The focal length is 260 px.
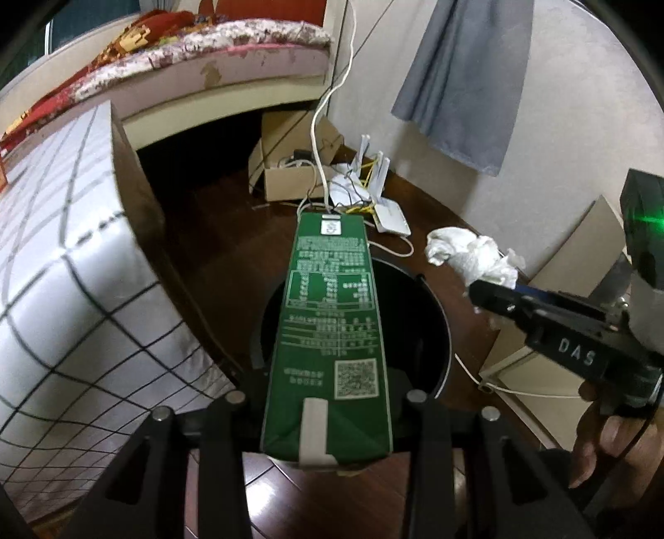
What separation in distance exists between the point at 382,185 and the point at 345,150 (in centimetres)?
29.0

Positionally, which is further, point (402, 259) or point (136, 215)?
point (402, 259)

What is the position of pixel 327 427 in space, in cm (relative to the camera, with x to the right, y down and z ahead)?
(0.1, 4.3, 6.6)

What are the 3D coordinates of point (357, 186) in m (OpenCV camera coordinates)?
(0.111, -0.319, 0.790)

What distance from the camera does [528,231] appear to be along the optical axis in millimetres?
545

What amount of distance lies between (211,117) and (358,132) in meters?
0.52

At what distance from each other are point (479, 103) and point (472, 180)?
303 millimetres

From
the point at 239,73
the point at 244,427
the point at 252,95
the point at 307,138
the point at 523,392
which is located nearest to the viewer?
the point at 244,427

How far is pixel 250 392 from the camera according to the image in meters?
0.08

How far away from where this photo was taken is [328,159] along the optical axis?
0.72 meters

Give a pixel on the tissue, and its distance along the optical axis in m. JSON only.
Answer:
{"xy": [469, 253], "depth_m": 0.155}

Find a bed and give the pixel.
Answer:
[208,54]

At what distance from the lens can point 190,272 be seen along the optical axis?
0.57 metres

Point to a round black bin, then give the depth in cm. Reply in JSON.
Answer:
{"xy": [444, 344], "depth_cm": 27.7}

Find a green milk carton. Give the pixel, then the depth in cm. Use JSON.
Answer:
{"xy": [332, 324], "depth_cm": 9.2}

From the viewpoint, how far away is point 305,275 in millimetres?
107

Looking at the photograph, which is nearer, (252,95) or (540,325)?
(540,325)

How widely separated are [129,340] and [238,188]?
2.580 feet

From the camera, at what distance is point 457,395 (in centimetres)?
46.8

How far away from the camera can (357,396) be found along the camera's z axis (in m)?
0.07

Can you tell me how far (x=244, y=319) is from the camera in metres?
0.52

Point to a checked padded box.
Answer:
(62, 270)
